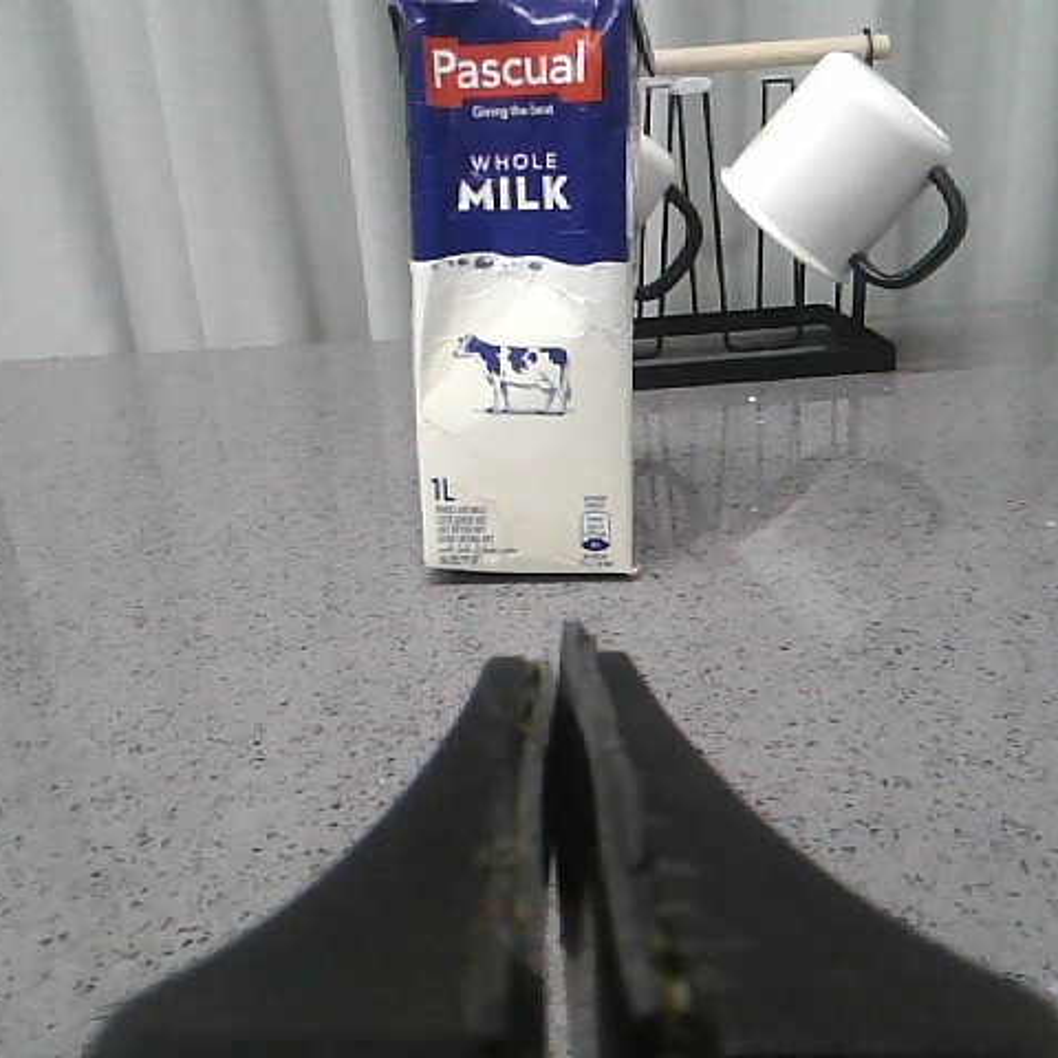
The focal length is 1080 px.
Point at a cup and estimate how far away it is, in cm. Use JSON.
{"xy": [845, 155], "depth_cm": 54.8}
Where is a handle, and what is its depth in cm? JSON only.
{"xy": [957, 219], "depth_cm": 56.0}
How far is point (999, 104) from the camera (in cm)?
75.1
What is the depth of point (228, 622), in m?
0.370
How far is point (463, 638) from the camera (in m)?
0.347
